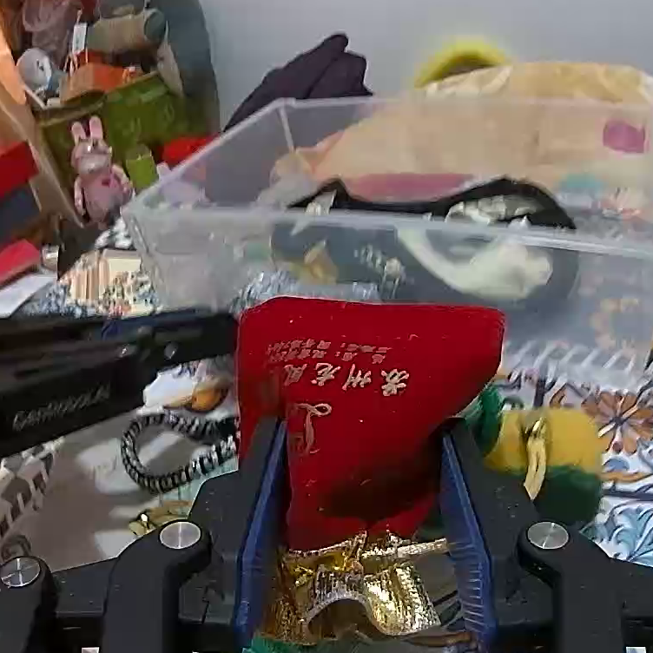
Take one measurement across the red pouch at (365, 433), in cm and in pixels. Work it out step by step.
Actual span ≈ 5.2 cm
Opposite edges: (361, 530), (372, 304)
Apparent span = √((372 - 361)² + (530 - 304)²) = 226 px
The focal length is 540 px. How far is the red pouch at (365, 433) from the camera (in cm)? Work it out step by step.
Depth = focal length · actual span / apparent span = 540 · 5.2 / 226 = 12.4 cm
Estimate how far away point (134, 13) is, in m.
1.562
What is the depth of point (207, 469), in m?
0.192
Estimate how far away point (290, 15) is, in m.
1.586
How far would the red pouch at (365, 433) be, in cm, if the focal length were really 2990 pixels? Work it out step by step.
Depth = focal length · actual span / apparent span = 2990 · 5.2 / 226 = 68.8 cm
